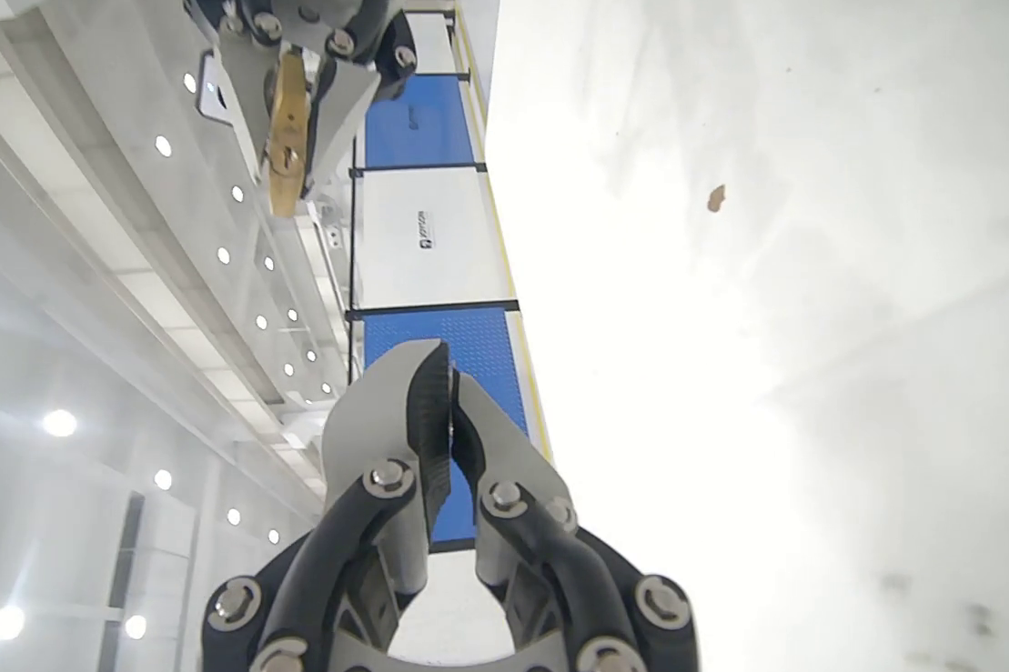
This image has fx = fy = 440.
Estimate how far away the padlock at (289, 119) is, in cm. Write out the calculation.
Actual span ~ 5.2 cm
Opposite edges: (282, 216), (294, 52)
Span in the image = sqrt((294 - 282)**2 + (216 - 52)**2) = 164 px
Distance from the camera = focal length * actual span / span in the image = 440 * 5.2 / 164 = 14.0 cm
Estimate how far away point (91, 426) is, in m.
3.686
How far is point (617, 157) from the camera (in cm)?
31.0
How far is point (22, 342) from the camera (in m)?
3.284
